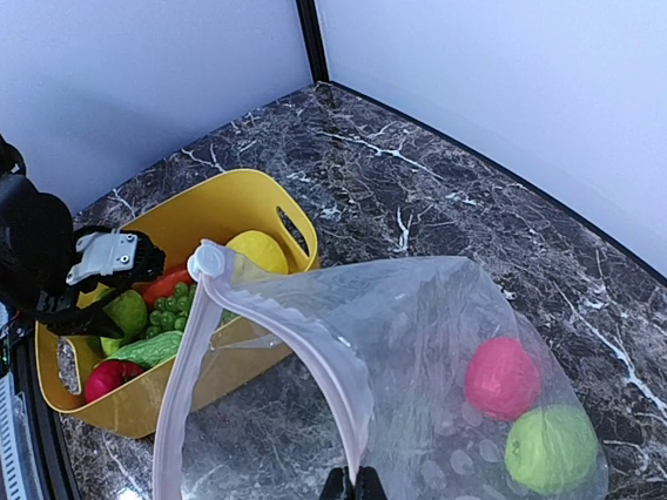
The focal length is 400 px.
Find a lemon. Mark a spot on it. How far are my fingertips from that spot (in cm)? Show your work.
Where the fingertips would meet: at (353, 484), depth ≈ 9.4 cm
Lemon: at (254, 244), depth ≈ 43.1 cm
Forward = object depth - fingertip depth = 43.1 - 9.4 = 33.7 cm
Right of the fingertips ≈ -10.7 cm
Down from the fingertips ≈ -9.1 cm
Distance = √(forward² + right² + down²) = √(33.7² + (-10.7)² + (-9.1)²) = 36.5 cm
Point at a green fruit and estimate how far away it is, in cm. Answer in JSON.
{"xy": [552, 443], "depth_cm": 26.2}
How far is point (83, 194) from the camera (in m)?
0.69
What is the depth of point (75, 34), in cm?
50.7
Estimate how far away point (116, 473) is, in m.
0.35
